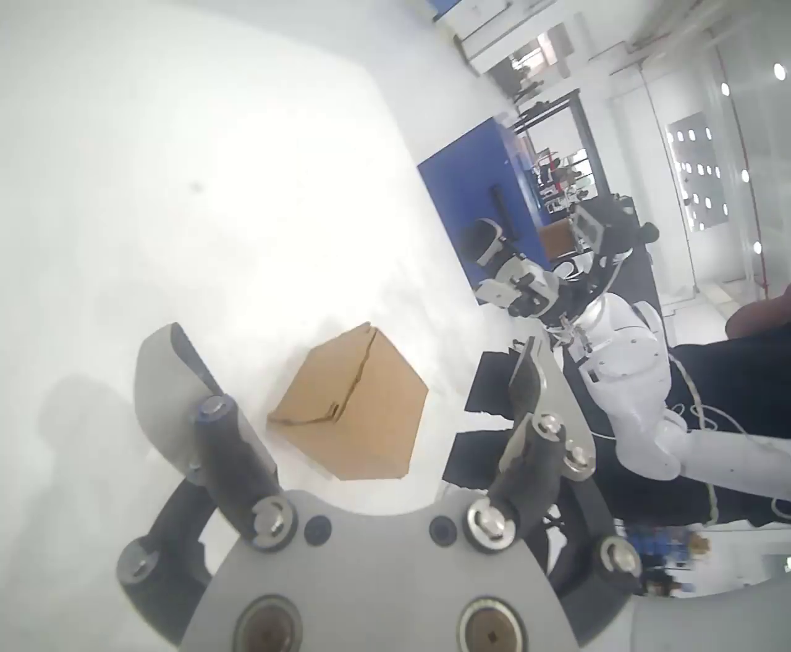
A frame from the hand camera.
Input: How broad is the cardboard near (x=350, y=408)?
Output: ~11.3 centimetres
